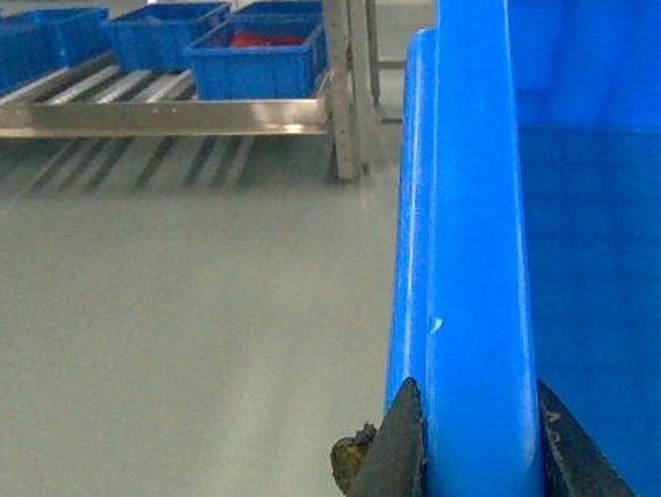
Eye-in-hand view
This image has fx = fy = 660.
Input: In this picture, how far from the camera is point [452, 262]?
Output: Point [452, 262] sits about 10.0 cm away.
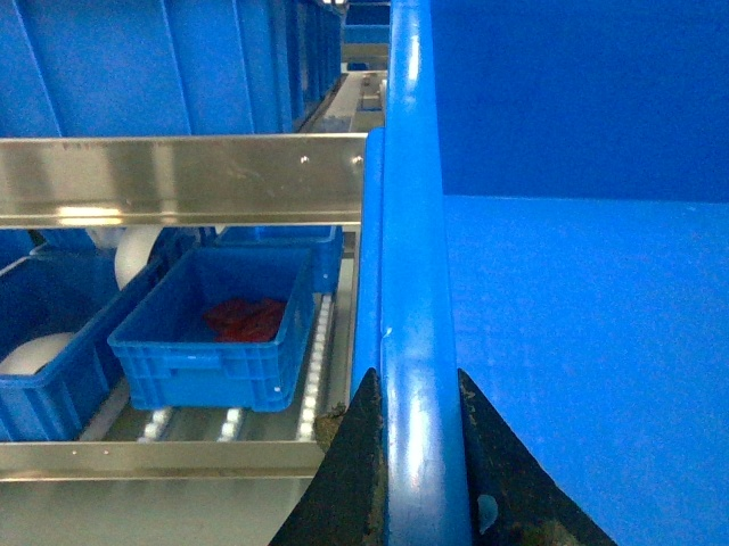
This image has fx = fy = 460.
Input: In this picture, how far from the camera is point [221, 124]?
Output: Point [221, 124] sits about 49.2 cm away.
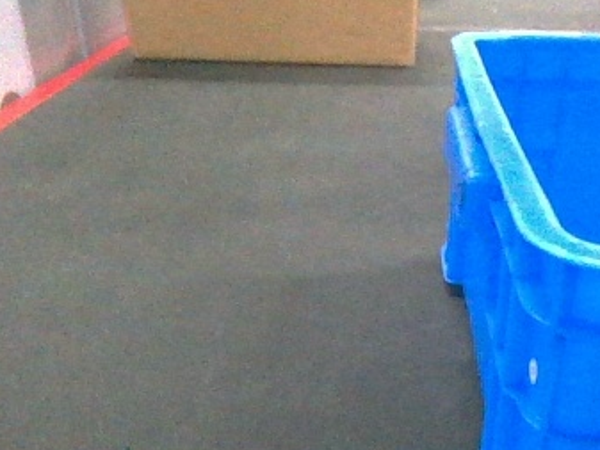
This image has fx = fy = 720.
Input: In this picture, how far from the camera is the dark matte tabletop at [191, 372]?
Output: The dark matte tabletop at [191, 372] sits about 45.1 cm away.
